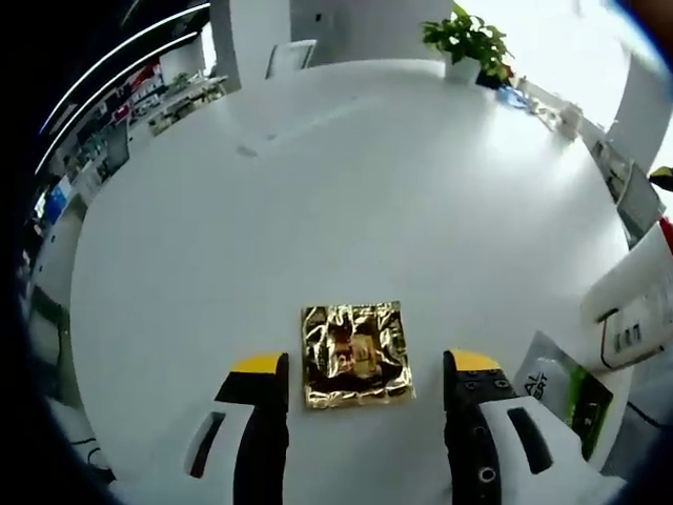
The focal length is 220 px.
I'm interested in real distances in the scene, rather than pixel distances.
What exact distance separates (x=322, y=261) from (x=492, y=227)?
0.15m

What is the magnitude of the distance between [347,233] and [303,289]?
0.06m

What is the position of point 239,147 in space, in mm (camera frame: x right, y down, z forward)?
(-168, -156, 252)

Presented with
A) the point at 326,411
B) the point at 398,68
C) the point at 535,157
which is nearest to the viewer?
the point at 326,411

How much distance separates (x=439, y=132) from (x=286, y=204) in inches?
9.63

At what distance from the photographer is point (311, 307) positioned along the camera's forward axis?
13.5 cm

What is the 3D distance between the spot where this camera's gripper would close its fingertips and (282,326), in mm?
46

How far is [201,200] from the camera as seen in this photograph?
19.4 centimetres

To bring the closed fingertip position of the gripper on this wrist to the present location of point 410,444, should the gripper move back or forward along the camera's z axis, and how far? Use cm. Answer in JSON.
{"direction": "back", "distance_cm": 3.4}

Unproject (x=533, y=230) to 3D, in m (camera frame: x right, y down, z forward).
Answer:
(0.178, -0.029, 0.174)

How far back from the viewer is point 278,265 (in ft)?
0.50

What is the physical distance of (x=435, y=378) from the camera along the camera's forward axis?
11.2 centimetres

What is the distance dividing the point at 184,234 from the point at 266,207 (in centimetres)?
9.3

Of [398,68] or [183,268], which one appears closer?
[183,268]

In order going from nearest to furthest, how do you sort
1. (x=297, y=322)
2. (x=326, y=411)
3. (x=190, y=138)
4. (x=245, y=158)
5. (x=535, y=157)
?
(x=326, y=411) → (x=297, y=322) → (x=245, y=158) → (x=535, y=157) → (x=190, y=138)

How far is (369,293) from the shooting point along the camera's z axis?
0.14 meters

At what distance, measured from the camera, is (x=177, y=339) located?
11.7 cm

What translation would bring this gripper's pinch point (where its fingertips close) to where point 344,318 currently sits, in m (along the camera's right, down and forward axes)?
(-0.006, -0.015, 0.008)

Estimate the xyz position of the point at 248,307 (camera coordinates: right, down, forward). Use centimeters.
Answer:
(-7.4, 3.3, 13.4)

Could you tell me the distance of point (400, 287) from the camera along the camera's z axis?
0.471 ft

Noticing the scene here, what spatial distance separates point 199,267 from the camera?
0.15 metres

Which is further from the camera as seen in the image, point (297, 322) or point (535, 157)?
point (535, 157)

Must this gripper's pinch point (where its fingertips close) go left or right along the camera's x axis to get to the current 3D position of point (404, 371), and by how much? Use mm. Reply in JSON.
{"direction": "right", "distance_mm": 29}

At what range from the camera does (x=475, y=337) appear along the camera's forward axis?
12.4 centimetres

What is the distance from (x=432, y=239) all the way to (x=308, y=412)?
14.7 centimetres

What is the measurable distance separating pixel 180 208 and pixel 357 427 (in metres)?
0.27
